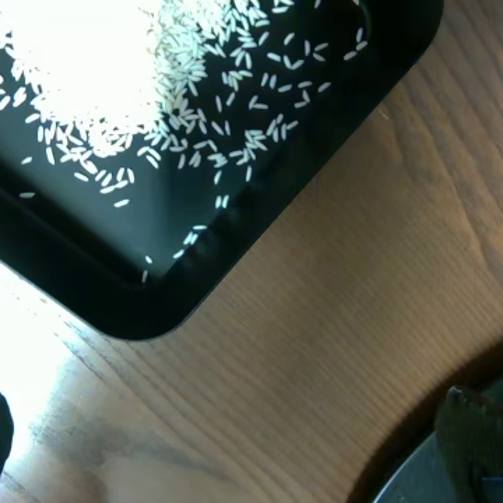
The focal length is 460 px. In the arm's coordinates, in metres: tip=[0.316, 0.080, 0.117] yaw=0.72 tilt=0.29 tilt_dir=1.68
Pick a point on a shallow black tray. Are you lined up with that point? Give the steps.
Shallow black tray: at (56, 238)
Spot straight below the gripper: (182, 275)
Error right in the picture ≈ -0.055 m
Error up in the picture ≈ 0.015 m
Picture right, in the arm's axes = (cos(yaw), sin(yaw)) = (cos(0.72), sin(0.72)) = (0.752, 0.659)
Picture up, in the arm's axes = (-sin(yaw), cos(yaw)) = (-0.659, 0.752)
Move = error right × picture right + error up × picture up = -0.055 × (0.752, 0.659) + 0.015 × (-0.659, 0.752) = (-0.051, -0.025) m
Goal = tip + move = (0.316, 0.080) + (-0.051, -0.025) = (0.265, 0.055) m
Length of the move = √((-0.051)² + (-0.025)²) = 0.057 m
Lined up (within 0.02 m)? 0.057 ≥ 0.02, so no
